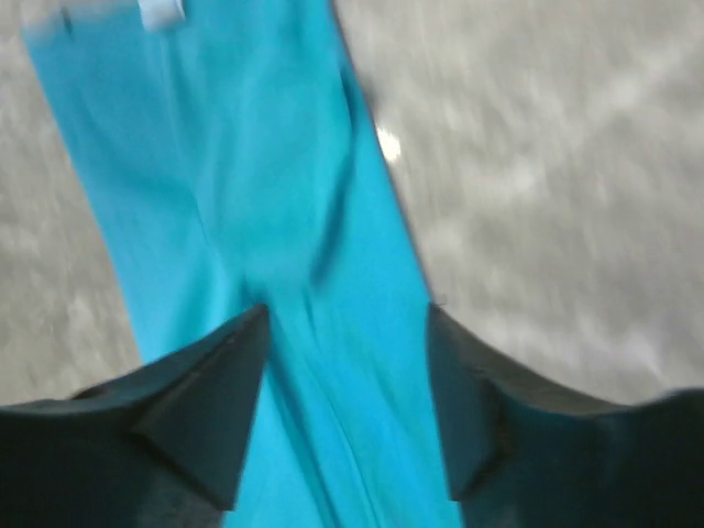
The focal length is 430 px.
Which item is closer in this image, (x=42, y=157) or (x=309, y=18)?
(x=309, y=18)

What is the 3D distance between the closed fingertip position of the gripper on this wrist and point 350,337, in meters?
0.132

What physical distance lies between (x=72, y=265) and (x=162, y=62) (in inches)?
6.71

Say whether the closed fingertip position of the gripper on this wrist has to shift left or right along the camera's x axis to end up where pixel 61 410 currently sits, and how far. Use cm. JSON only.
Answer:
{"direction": "left", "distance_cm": 3.5}

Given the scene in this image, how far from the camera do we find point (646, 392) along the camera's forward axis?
0.247 m

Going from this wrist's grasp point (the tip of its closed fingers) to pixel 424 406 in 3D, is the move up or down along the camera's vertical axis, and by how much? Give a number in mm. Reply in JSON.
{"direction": "down", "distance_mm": 73}

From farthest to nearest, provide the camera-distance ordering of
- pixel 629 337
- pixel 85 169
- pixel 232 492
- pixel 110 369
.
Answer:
pixel 110 369 → pixel 85 169 → pixel 629 337 → pixel 232 492

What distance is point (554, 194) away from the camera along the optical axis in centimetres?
24.3

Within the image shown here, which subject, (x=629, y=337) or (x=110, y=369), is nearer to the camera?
(x=629, y=337)

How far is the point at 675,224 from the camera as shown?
9.09 inches

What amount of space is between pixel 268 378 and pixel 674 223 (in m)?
0.262

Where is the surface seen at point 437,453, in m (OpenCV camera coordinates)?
(0.049, 0.123, 0.277)

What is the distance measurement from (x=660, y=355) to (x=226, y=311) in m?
0.267

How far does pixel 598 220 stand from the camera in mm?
240

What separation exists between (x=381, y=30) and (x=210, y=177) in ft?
0.462

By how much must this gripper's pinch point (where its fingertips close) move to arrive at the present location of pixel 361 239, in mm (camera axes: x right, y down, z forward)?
(6, -32, 118)

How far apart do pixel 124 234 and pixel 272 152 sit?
132mm

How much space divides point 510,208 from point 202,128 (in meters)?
0.199

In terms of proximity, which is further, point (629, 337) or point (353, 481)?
point (353, 481)

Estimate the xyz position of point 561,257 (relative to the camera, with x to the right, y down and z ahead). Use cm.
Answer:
(11.5, -0.2, 24.7)

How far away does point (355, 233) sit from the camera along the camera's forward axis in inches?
10.53

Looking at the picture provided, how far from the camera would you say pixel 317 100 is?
0.849 feet

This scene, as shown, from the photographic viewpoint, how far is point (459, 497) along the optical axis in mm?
96

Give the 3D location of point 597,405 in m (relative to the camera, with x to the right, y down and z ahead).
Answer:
(0.035, 0.021, 0.063)

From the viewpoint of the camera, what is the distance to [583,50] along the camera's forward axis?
0.752 feet

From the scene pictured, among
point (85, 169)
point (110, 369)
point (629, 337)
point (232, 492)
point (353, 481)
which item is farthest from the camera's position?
point (110, 369)

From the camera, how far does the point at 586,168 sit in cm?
23.7
